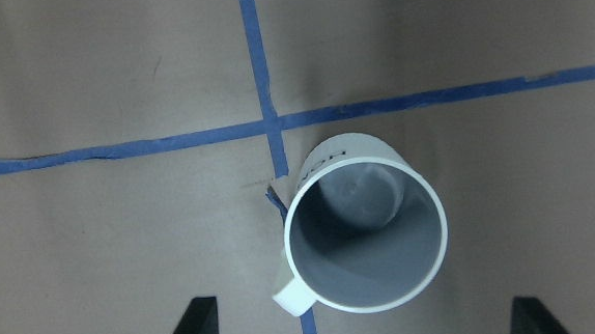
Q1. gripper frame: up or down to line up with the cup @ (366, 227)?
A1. down

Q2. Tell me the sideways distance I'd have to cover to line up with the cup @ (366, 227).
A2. right: 1.6 centimetres

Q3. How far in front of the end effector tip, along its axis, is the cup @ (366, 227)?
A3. approx. 18.2 centimetres

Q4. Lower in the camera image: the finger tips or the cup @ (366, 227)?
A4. the finger tips

